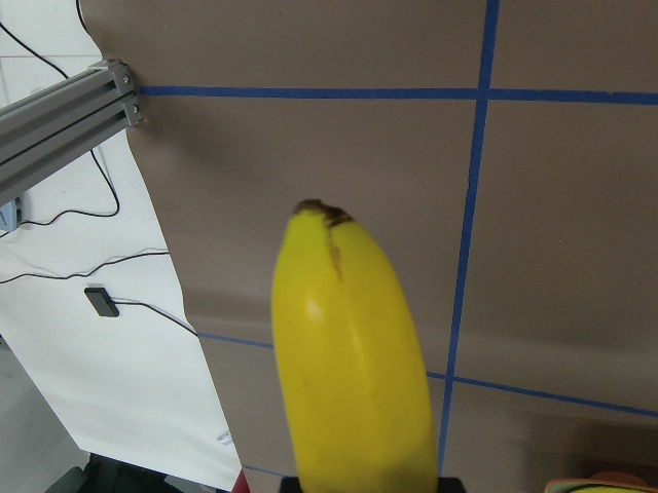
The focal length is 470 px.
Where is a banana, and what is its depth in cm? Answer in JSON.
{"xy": [351, 367], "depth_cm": 13.2}
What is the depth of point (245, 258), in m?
0.635
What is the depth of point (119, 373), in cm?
113.7
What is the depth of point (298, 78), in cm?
46.9
